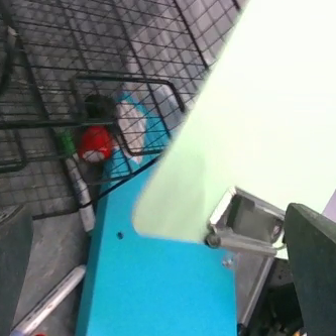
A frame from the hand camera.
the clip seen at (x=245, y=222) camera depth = 19.8 centimeters.
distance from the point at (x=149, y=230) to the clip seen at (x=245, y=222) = 6.1 centimeters.
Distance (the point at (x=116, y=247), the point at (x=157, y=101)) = 22.8 centimeters.
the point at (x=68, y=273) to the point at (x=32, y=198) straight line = 8.2 centimeters.
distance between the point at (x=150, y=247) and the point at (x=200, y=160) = 34.2 centimeters.
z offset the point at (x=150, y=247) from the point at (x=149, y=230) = 33.8 centimeters.
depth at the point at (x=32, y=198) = 43.8 centimeters.
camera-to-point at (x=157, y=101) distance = 59.3 centimeters.
